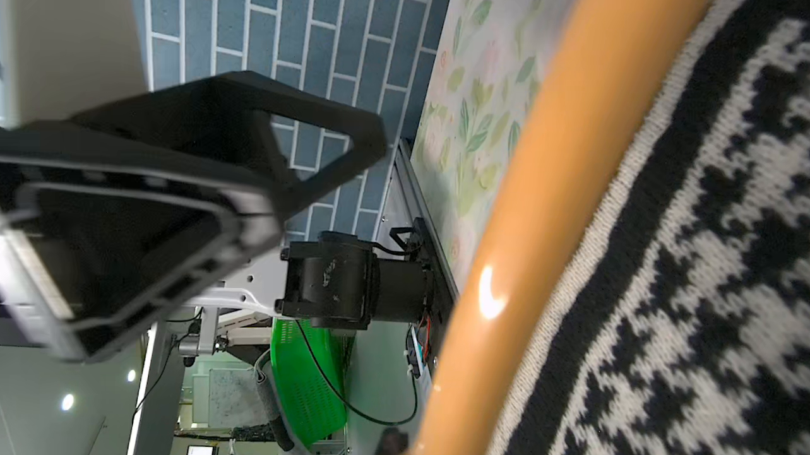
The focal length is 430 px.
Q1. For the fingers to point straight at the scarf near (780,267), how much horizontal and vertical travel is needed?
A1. right: 106mm and up: 17mm

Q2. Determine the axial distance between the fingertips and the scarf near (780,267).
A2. approx. 40mm

